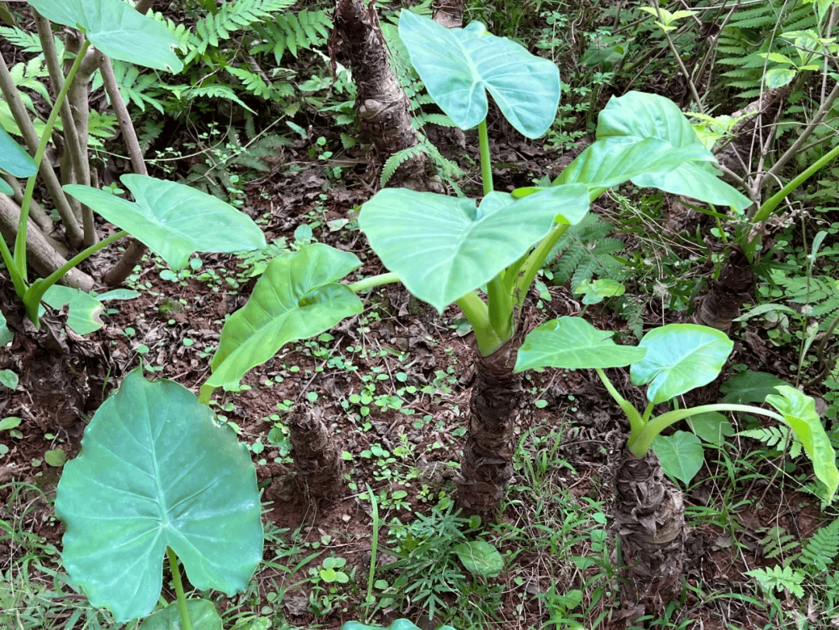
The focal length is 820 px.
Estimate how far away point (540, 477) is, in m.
1.566
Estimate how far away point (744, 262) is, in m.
1.507
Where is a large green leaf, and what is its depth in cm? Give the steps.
Pixel: (156, 498)
Opposite edges: (146, 614), (166, 382)
Apparent span = sqrt((166 - 146)^2 + (614 - 382)^2) = 233 px
True span: about 32.7 cm
Distance = focal length * true span / apparent span = 820 * 32.7 / 233 = 115.1 cm
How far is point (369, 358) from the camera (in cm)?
180.9
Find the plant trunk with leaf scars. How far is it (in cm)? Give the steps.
Pixel: (490, 432)
Opposite edges: (478, 513), (509, 342)
Apparent span = sqrt((509 - 478)^2 + (513 - 342)^2) = 174 px
True span: about 29.3 cm
Distance = focal length * true span / apparent span = 820 * 29.3 / 174 = 138.1 cm
